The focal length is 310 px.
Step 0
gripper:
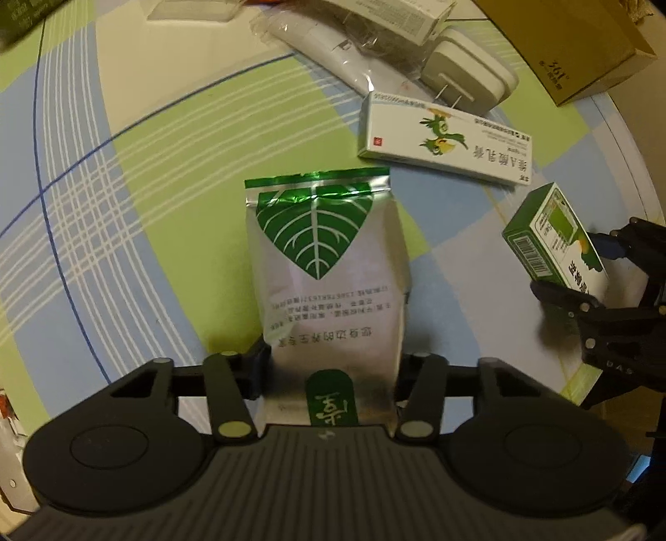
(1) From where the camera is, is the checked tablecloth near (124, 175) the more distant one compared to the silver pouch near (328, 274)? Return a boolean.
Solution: true
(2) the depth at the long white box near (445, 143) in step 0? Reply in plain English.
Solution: Depth: 179 mm.
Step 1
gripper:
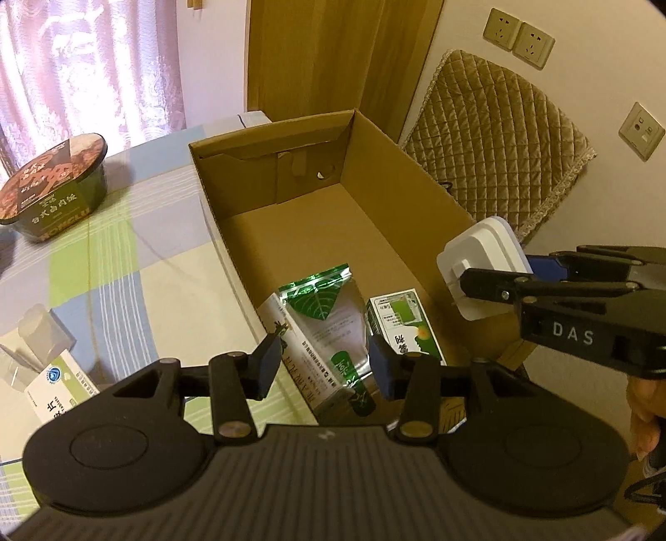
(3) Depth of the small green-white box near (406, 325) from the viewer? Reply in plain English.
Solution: About 315 mm from the camera.
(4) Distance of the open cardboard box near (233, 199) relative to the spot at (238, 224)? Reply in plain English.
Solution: approx 36 mm
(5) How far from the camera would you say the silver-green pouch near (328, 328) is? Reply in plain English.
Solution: Roughly 284 mm.
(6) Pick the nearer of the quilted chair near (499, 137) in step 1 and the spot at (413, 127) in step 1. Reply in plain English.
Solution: the quilted chair near (499, 137) in step 1
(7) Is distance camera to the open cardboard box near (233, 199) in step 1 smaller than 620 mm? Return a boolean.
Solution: true
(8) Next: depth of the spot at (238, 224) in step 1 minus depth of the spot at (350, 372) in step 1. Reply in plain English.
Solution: 148 mm farther.
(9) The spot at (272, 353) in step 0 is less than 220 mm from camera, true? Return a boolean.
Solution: true
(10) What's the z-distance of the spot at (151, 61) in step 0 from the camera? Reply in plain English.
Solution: 180 mm.
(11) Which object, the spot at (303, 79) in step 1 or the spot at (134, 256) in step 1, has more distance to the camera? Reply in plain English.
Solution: I think the spot at (303, 79) in step 1.
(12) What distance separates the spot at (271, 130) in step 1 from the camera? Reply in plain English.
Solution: Its depth is about 326 mm.
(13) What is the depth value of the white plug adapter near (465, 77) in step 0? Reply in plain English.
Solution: The camera is 166 mm from the white plug adapter near (465, 77) in step 0.
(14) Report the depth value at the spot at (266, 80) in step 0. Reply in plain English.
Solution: Looks like 194 mm.
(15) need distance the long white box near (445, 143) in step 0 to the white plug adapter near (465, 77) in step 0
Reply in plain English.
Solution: It's about 53 mm.
